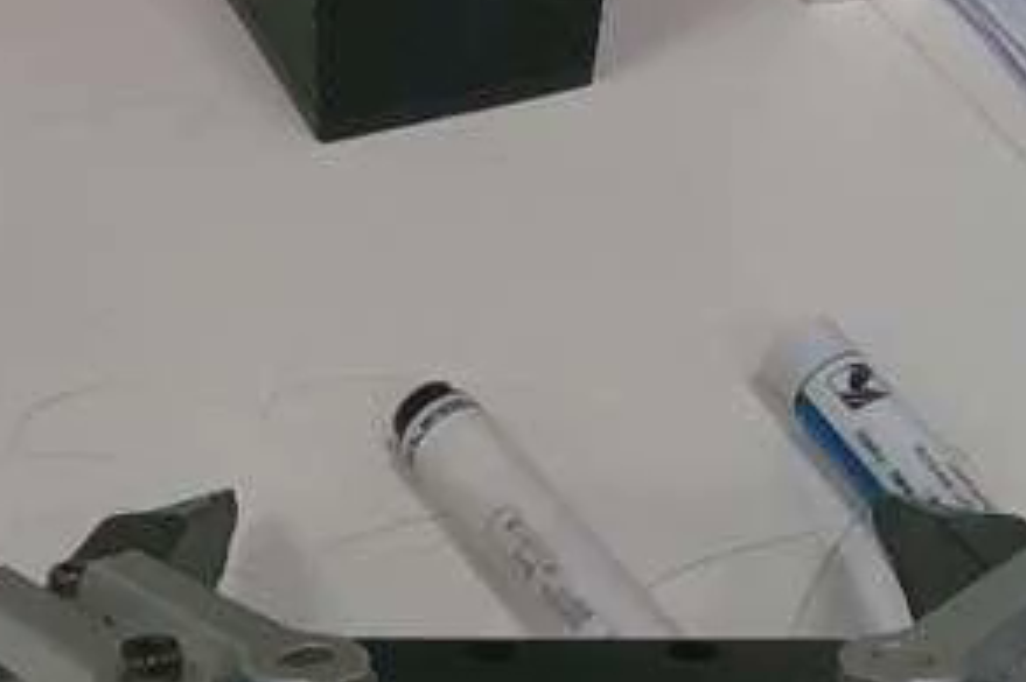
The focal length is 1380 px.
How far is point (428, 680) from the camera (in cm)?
13.3
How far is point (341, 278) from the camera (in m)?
0.276
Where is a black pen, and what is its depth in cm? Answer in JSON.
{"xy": [516, 522], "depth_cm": 22.0}
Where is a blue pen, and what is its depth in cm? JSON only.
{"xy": [877, 431], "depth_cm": 23.3}
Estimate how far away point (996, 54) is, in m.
0.359
